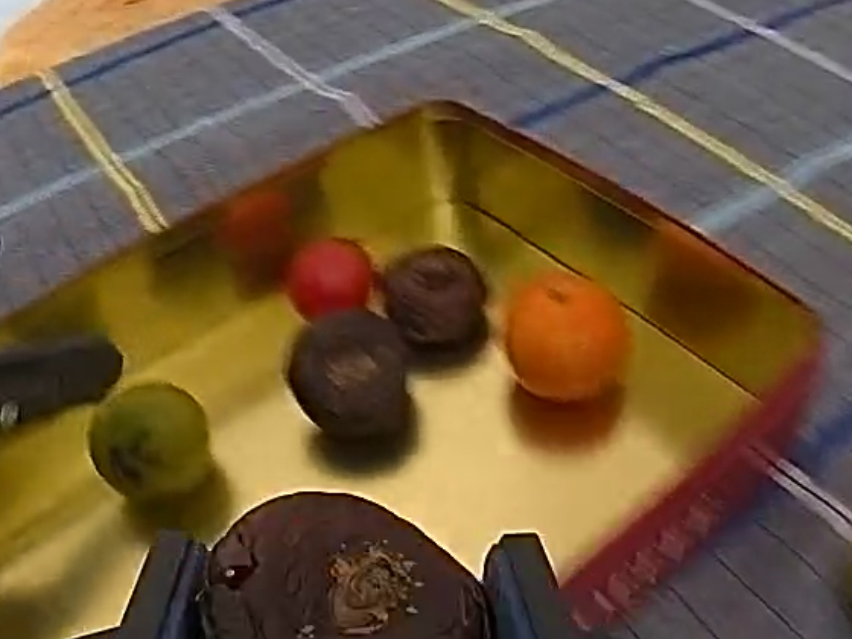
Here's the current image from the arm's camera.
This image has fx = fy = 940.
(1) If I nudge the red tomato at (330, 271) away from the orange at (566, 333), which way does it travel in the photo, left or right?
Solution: left
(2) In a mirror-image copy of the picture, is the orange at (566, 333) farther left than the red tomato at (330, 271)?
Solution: yes
